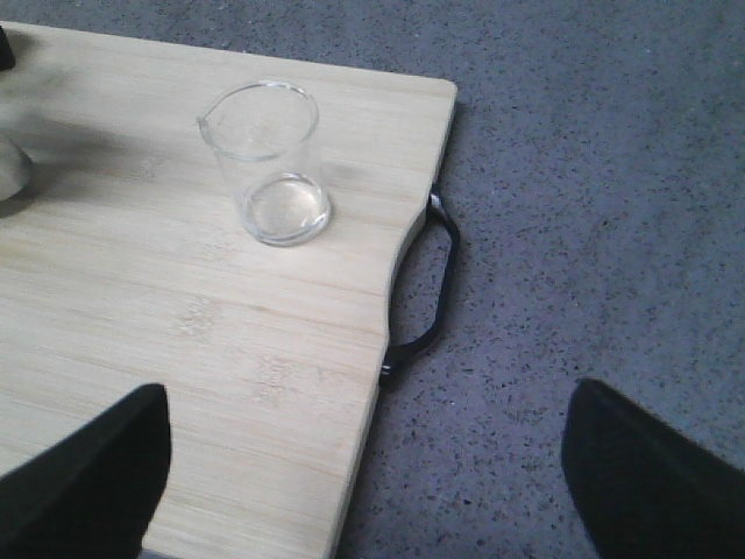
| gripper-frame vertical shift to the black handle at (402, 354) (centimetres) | down 4.8 |
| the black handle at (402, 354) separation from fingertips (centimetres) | 12.4 |
